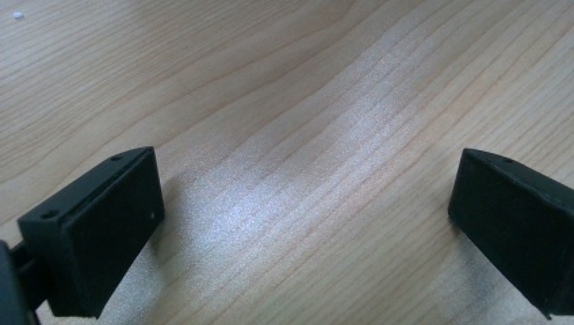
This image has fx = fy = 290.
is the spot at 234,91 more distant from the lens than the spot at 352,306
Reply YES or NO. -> YES.
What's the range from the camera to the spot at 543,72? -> 0.126 m from the camera.
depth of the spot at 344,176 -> About 0.108 m.
